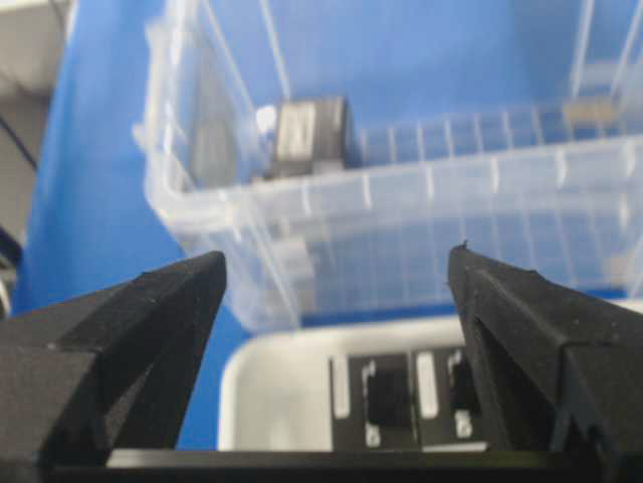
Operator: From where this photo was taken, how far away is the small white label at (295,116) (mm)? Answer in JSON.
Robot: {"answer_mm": 483}
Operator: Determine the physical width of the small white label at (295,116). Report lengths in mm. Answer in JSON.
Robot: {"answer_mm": 26}
